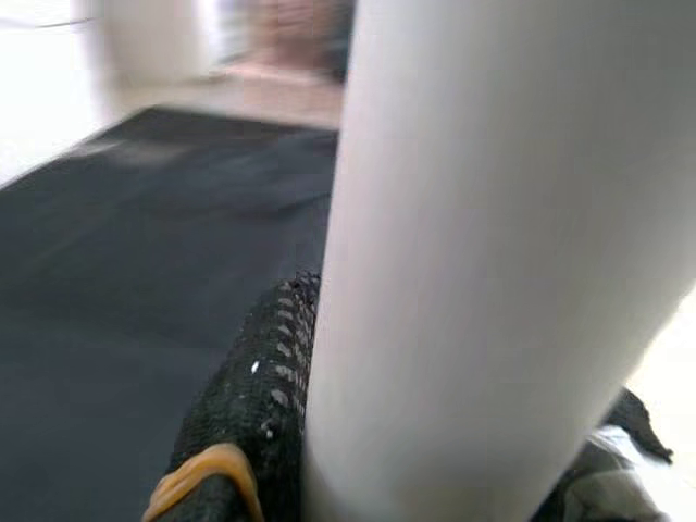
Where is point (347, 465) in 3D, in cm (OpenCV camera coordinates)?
(-0.1, 2.8, 5.9)

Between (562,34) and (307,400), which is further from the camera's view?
(307,400)

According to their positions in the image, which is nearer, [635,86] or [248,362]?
[635,86]

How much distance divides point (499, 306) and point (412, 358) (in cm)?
1.5

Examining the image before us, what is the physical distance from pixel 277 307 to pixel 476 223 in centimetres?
3.6

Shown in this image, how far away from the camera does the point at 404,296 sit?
0.197 feet

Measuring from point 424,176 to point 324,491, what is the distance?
45 mm

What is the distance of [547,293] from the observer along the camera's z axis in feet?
0.17

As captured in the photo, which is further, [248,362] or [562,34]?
[248,362]

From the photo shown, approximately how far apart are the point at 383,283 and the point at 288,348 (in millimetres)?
17

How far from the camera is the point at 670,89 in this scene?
41mm

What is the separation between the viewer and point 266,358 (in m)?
0.06

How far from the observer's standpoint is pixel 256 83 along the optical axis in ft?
2.89

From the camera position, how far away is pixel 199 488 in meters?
0.05

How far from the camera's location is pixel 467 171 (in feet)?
0.17

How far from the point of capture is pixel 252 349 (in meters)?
0.06

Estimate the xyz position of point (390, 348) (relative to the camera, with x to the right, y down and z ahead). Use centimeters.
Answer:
(0.6, 1.3, 6.3)

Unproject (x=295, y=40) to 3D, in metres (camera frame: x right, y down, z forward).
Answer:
(-0.112, -0.420, 0.856)

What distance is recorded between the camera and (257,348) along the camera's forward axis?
63 millimetres
